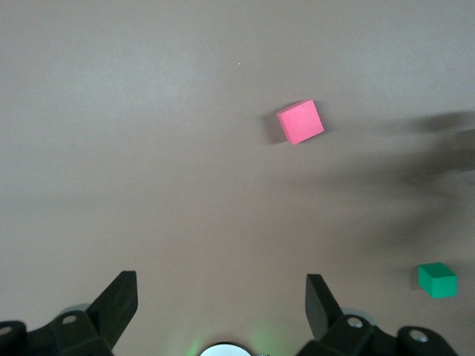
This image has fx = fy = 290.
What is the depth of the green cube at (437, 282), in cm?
59.6
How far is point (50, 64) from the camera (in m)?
0.536
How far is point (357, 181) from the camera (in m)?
0.584
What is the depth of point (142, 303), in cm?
67.0
